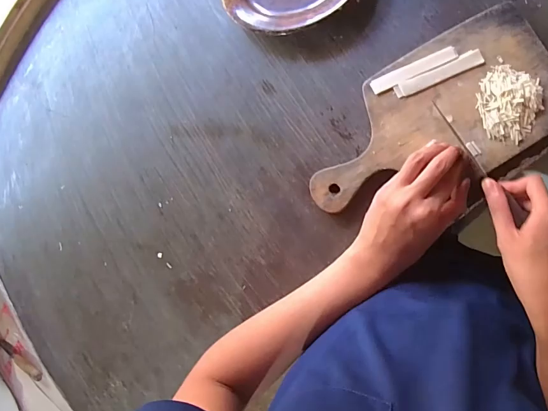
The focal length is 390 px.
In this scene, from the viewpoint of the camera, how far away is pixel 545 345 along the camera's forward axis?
27.6cm

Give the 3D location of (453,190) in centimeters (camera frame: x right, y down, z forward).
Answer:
(18.5, -1.7, 37.8)

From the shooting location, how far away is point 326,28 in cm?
44.7

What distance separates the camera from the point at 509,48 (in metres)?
0.359

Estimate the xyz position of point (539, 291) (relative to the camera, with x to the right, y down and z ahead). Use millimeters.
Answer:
(228, 75, 278)

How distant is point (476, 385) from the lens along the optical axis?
248 mm

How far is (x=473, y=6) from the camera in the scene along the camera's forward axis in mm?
385

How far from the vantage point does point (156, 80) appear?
1.761 feet

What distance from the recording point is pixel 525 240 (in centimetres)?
29.5

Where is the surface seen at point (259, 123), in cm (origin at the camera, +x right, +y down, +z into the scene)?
(-2.1, -10.1, 48.2)

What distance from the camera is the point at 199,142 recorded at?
0.514 meters

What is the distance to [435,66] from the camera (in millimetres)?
387
